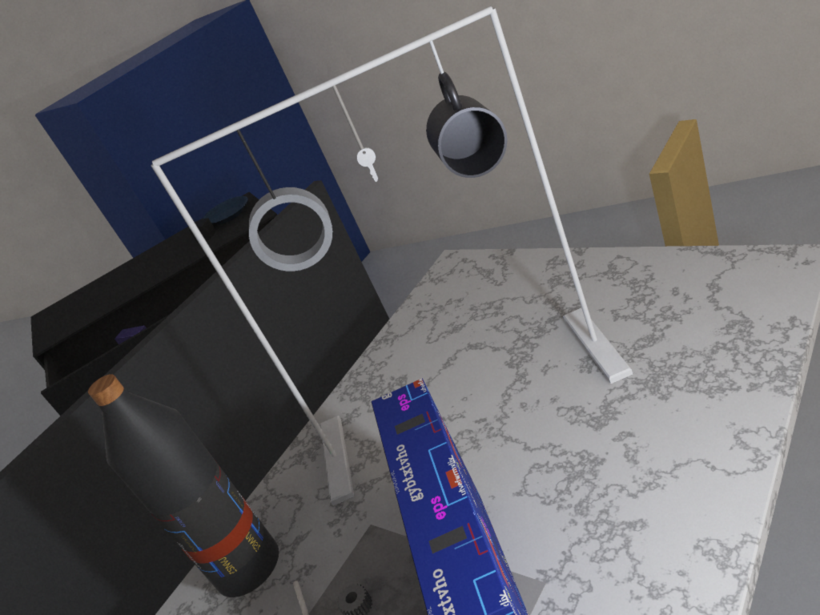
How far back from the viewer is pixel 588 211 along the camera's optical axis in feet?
9.949

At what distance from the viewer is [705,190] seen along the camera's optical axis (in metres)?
2.120

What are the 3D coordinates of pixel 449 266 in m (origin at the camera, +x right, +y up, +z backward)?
(0.071, 0.074, -1.311)

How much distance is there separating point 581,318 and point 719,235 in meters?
1.768

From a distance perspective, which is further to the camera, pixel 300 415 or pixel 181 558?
pixel 300 415

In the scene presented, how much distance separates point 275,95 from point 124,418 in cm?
243.2

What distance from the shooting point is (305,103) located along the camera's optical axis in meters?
3.083

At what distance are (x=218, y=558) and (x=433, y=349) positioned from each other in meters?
0.445

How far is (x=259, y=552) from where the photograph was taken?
87.1 cm

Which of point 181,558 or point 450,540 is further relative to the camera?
point 181,558

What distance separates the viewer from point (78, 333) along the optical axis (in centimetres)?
220.3

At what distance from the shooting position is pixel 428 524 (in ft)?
1.964

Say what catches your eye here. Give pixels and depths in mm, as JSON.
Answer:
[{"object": "key", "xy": [367, 160], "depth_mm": 804}]

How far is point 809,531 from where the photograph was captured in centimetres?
160.5

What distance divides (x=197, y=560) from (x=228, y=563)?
36 millimetres

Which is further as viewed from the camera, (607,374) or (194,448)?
(607,374)

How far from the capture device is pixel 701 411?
0.839 metres

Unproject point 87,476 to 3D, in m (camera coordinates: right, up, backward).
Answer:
(-0.470, -0.246, -1.073)
